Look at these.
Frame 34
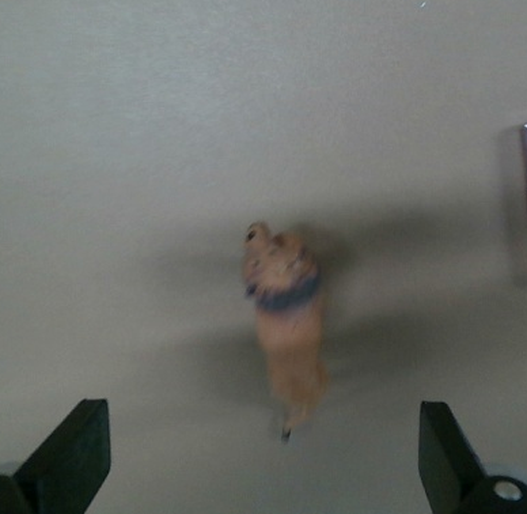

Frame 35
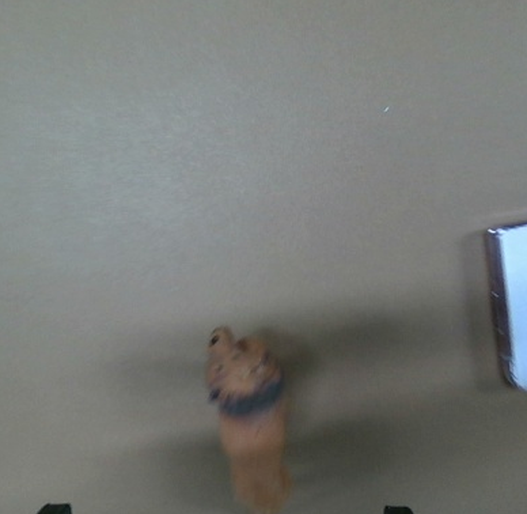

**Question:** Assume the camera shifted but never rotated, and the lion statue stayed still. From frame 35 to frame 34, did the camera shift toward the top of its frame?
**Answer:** no

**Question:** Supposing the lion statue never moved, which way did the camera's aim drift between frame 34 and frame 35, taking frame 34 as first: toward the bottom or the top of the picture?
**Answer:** the top

